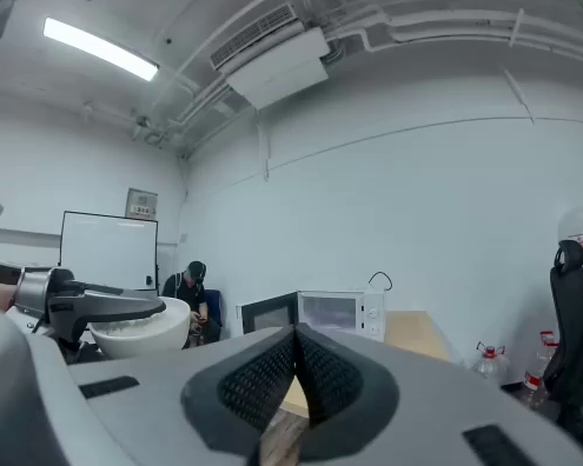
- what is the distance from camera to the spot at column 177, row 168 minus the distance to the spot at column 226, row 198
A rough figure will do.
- 0.5 meters more distance.
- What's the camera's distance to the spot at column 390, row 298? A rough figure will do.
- 1.1 meters, roughly.
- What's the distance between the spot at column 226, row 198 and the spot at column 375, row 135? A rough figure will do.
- My estimate is 1.7 meters.
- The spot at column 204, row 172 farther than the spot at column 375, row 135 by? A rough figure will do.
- 1.2 meters farther.
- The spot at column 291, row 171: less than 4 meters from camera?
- yes
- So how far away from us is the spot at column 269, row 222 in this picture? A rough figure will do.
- Roughly 1.7 meters.
